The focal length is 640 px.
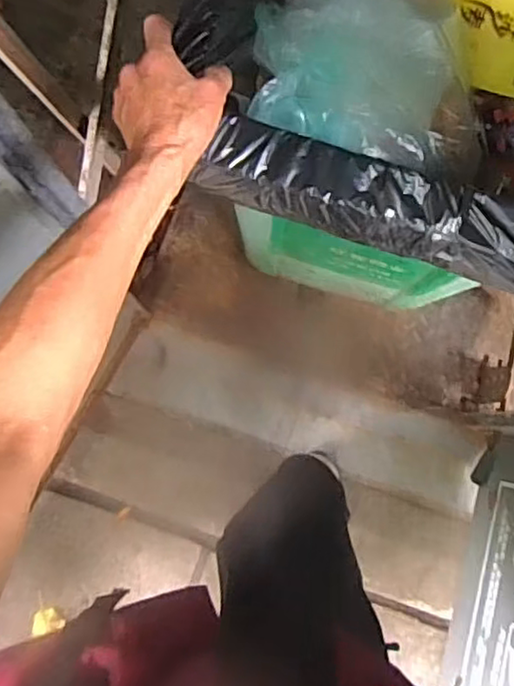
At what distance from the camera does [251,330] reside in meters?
1.220

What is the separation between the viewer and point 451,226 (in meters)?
0.496

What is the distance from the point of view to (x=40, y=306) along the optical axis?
386mm

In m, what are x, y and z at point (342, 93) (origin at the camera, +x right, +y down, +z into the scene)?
(0.095, -0.278, 0.675)

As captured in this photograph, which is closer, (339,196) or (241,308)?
(339,196)

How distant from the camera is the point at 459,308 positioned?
1.187m

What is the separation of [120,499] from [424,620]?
596 millimetres

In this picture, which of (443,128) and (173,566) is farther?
(173,566)

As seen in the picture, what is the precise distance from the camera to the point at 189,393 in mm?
1230

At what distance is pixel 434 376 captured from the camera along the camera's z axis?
46.04 inches

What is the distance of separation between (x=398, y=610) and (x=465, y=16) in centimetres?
102.9

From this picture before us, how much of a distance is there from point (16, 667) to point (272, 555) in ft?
0.962

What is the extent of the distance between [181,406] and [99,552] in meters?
0.293

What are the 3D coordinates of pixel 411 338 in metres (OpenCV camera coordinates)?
(0.291, -0.015, 1.187)

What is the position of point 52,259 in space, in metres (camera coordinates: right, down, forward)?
(-0.124, -0.055, 0.405)

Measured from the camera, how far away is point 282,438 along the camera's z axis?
1217 millimetres

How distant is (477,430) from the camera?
1183 mm

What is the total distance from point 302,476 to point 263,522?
0.075 metres

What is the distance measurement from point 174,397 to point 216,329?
0.146 meters

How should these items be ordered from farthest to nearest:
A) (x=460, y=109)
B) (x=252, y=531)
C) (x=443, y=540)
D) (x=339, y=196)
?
(x=443, y=540)
(x=252, y=531)
(x=460, y=109)
(x=339, y=196)

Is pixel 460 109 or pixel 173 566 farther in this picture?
pixel 173 566

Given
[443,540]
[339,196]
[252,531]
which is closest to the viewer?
[339,196]

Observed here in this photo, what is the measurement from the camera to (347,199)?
50.3 centimetres
